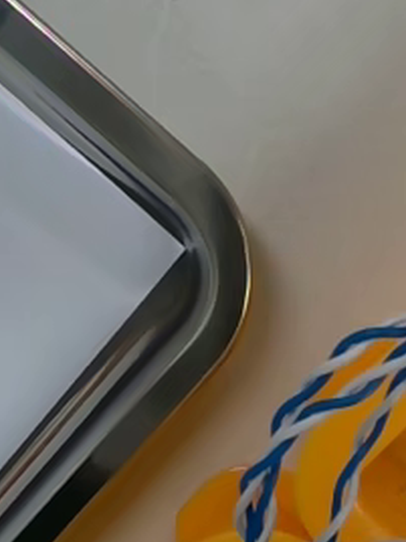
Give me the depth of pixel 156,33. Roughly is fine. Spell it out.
twenty-four centimetres
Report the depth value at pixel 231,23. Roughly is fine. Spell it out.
twenty-four centimetres
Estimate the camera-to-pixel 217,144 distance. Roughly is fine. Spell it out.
twenty-five centimetres
